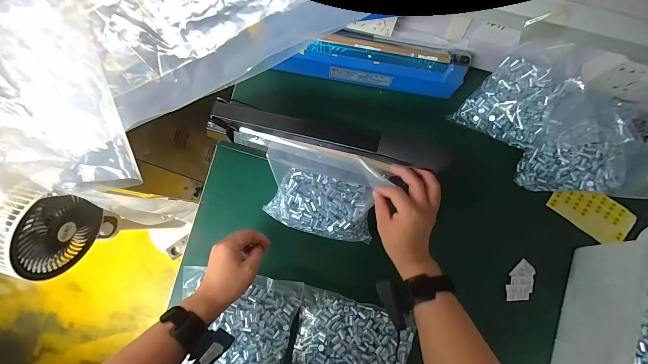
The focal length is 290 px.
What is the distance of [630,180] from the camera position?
0.516 metres

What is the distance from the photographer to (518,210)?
58.7cm

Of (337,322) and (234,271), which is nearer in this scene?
(234,271)

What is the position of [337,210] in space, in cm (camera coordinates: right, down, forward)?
(2.3, 4.9, 51.4)

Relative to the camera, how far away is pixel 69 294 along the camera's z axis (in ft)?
4.060

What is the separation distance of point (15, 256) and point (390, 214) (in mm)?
697

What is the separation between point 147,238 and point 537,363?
1.314 metres

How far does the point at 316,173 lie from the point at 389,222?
16.7 centimetres

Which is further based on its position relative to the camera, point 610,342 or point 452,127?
point 452,127

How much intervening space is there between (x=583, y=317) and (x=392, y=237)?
15.46 inches

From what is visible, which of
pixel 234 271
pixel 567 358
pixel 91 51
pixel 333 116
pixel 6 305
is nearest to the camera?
pixel 91 51

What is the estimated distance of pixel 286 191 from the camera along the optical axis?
0.518m

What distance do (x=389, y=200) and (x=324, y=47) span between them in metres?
0.322

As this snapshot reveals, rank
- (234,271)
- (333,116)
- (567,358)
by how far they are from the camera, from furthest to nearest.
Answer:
(333,116)
(567,358)
(234,271)

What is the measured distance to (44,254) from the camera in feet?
2.068

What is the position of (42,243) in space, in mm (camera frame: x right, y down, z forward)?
(-596, 130, 623)

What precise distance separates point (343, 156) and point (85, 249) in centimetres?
68.5

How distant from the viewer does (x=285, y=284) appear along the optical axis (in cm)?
56.9

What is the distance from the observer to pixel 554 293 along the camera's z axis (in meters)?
0.590

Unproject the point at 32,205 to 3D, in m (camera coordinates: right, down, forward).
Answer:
(-0.555, 0.044, 0.561)

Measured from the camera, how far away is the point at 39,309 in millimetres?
1214

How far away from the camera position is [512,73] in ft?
1.838

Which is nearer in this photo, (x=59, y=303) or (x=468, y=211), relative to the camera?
(x=468, y=211)
